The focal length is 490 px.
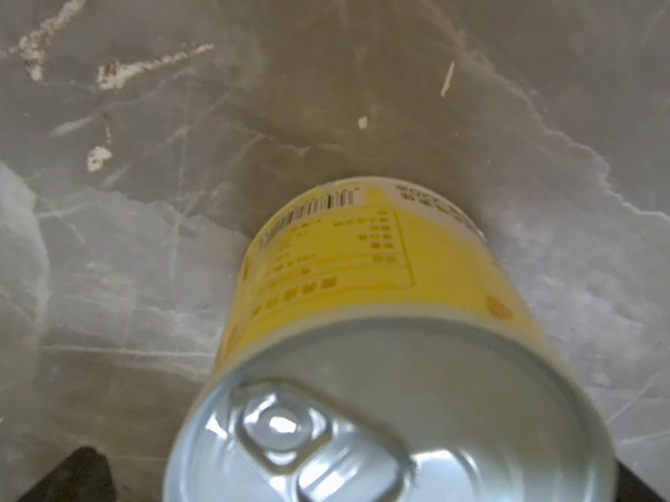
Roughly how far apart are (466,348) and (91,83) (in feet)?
0.343

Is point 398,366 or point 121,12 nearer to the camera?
point 398,366

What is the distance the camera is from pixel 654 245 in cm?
13.5

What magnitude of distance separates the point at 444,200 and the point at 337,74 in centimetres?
4.1

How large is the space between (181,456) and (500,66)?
104 mm

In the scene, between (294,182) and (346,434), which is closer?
(346,434)

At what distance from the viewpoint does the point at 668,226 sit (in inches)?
5.22

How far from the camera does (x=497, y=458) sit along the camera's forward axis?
0.266 ft

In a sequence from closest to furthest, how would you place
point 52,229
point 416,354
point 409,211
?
1. point 416,354
2. point 409,211
3. point 52,229

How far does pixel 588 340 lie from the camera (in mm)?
147

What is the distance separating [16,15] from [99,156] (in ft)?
0.116

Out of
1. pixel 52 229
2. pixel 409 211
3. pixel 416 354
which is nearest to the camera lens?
pixel 416 354

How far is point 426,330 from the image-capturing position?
0.241ft

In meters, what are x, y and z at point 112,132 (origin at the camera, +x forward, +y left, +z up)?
(0.122, 0.057, 0.029)

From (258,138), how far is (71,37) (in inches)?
1.95

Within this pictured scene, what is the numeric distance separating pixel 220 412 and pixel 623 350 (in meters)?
0.126

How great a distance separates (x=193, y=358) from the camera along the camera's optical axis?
15.0cm

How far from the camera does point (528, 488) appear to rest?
0.275ft

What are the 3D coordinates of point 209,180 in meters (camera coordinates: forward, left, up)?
(0.127, 0.033, 0.018)

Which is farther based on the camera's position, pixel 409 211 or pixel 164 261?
pixel 164 261

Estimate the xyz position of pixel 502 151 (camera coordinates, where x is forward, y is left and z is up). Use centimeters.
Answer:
(12.4, -4.3, 2.5)

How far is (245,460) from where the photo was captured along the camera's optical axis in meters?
0.083

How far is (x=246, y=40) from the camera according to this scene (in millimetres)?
113
